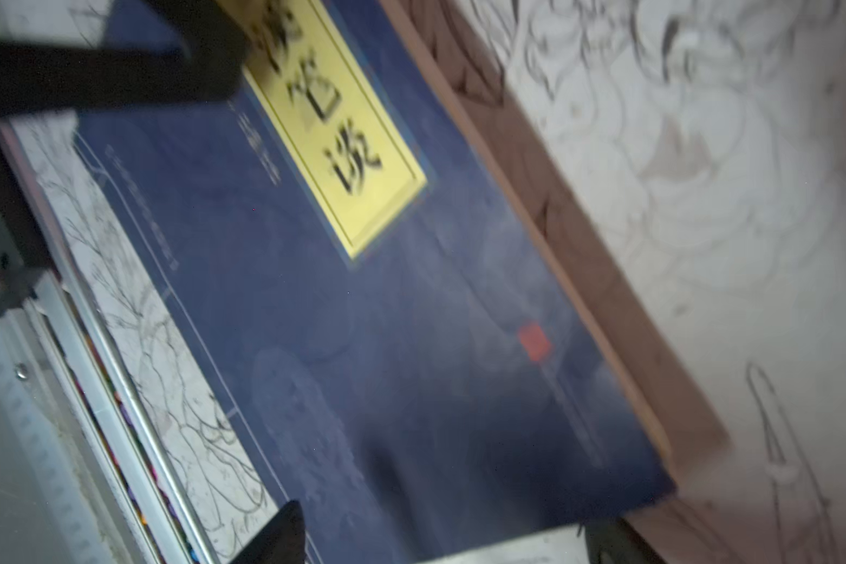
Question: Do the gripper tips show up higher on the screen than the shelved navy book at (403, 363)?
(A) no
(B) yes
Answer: (A) no

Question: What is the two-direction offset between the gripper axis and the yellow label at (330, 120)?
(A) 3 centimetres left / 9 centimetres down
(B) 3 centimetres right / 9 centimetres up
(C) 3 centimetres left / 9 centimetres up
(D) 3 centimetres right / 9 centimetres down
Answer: (C) 3 centimetres left / 9 centimetres up

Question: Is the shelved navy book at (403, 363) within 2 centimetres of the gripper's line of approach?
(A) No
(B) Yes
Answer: (A) No

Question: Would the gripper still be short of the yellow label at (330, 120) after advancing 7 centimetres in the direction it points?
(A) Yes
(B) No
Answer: (B) No

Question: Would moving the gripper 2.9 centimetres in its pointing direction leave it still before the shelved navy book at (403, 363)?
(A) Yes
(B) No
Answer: (B) No

